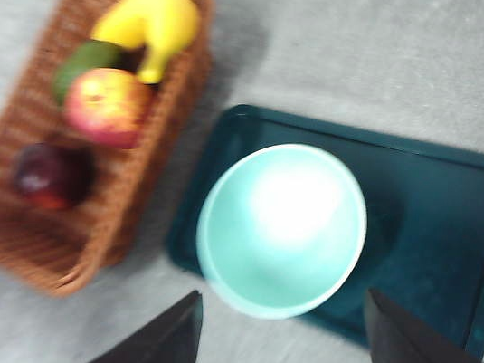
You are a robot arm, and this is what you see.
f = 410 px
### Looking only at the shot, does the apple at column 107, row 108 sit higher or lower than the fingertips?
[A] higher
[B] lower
A

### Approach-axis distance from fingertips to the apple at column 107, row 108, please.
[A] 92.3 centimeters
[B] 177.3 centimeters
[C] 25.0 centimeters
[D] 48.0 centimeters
C

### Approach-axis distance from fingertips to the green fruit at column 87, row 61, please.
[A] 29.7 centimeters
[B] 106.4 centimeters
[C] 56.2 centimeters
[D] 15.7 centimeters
A

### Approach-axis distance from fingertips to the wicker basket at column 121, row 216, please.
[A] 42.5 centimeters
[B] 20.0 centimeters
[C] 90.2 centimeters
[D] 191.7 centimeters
B

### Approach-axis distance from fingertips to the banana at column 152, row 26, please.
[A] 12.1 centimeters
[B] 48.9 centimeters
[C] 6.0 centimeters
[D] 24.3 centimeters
D

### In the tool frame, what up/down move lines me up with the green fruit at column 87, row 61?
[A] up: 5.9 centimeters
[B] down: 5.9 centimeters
A

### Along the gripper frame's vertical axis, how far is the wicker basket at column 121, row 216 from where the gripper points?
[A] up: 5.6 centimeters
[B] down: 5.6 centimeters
B

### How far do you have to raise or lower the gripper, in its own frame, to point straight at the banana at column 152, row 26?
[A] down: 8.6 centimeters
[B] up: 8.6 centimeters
B

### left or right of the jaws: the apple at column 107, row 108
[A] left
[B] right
A

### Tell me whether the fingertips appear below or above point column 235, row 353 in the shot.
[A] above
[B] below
A

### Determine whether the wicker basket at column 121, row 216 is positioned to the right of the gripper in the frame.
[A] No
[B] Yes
A

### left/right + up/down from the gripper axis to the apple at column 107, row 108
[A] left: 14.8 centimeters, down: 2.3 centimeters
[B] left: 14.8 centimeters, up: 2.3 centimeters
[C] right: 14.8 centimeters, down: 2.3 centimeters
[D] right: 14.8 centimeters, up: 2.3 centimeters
B

